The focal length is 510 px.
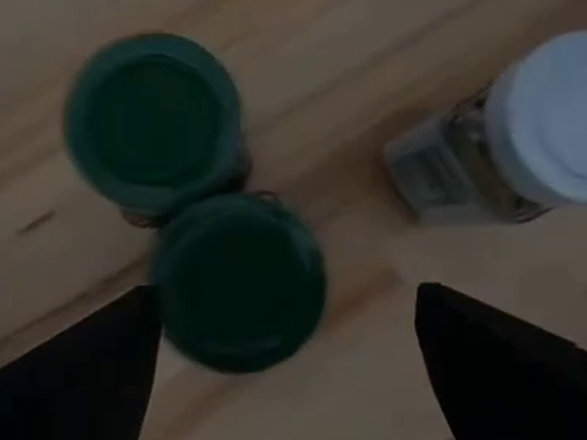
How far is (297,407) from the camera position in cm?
23.4

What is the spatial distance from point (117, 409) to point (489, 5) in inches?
9.80

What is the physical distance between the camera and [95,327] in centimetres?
7.8

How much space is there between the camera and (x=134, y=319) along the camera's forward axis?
8.3cm

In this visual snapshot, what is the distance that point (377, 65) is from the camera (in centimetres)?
24.4

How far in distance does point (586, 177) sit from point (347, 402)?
0.478 ft

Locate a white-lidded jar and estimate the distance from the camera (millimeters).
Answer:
[578,112], 137 millimeters

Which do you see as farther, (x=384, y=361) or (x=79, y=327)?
(x=384, y=361)

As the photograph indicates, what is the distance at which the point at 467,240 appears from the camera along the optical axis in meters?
0.246

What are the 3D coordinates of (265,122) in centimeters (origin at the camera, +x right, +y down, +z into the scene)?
(-1.3, -4.5, 23.6)

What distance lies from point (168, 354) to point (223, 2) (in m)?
0.164

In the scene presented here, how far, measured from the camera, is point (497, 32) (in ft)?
0.823

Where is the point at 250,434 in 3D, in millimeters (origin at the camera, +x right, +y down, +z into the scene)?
(-20, 98, 231)

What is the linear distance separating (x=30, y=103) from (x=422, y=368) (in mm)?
217

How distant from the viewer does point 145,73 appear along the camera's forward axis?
0.409 feet

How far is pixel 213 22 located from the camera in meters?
0.235

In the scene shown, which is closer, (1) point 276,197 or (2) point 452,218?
(2) point 452,218
